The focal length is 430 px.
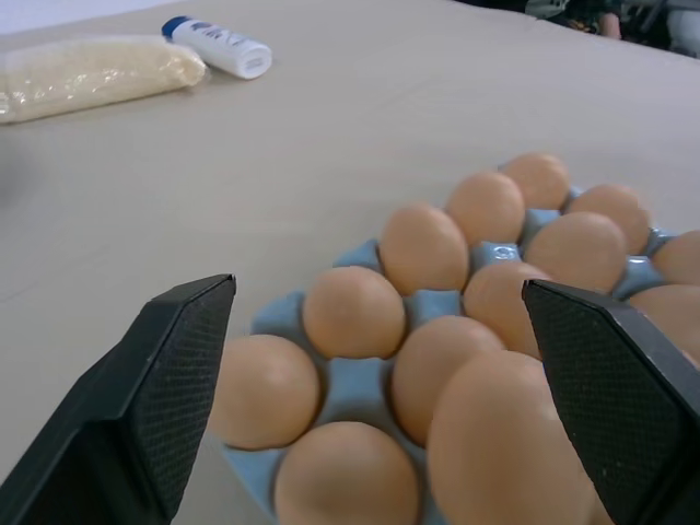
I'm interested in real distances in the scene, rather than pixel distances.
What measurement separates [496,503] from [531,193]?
178 millimetres

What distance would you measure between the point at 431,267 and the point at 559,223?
0.068 m

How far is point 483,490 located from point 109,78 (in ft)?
1.346

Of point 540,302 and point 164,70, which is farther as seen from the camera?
point 164,70

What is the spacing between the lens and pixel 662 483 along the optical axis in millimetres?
61

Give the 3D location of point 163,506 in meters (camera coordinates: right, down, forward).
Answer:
(-0.028, 0.037, 0.065)

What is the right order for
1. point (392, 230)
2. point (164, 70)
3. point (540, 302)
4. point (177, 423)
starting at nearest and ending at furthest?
point (177, 423)
point (540, 302)
point (392, 230)
point (164, 70)

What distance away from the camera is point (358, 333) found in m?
0.155

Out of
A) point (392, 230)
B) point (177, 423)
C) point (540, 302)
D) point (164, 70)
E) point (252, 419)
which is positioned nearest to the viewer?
point (177, 423)

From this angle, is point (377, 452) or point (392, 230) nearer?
point (377, 452)

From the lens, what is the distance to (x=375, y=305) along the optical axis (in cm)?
15.9

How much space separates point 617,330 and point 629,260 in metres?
0.156

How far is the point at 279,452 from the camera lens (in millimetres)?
132

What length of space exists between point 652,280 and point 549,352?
0.140m

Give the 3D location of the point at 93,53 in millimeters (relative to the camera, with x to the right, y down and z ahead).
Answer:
(-217, -178, 360)

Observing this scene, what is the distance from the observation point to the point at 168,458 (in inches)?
2.61

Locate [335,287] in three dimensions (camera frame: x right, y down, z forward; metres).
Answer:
(-0.006, 0.009, 0.161)

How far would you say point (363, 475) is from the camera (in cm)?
11.9

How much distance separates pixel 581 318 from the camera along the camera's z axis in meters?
0.079

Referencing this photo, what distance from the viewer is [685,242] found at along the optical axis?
0.673 feet

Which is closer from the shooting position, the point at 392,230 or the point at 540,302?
the point at 540,302

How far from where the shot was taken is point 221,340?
0.315 ft

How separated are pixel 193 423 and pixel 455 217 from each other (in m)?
0.166
